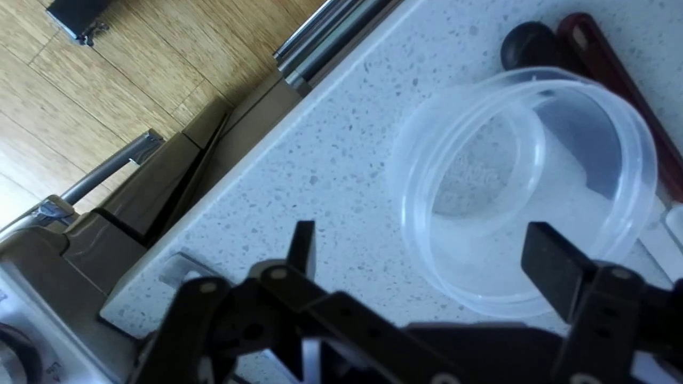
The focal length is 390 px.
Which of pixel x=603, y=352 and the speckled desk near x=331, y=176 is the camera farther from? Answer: the speckled desk near x=331, y=176
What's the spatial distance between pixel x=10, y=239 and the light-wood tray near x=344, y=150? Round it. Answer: I can't tell, because I don't see any light-wood tray.
